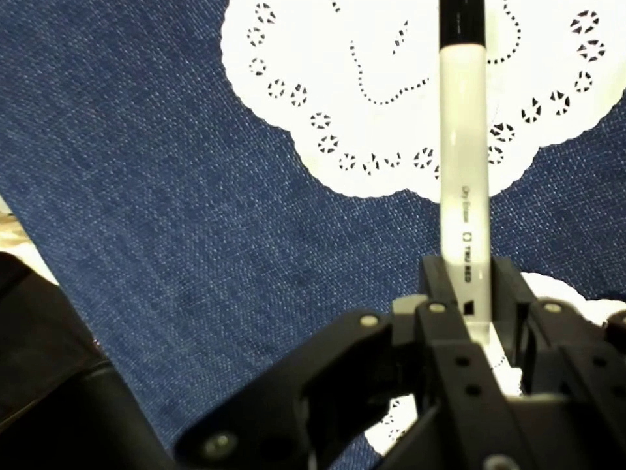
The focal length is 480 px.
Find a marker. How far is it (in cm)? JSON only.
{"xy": [466, 217], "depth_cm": 16.3}
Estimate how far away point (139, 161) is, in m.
0.34
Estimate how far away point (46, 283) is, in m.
1.30
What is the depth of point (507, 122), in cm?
28.4
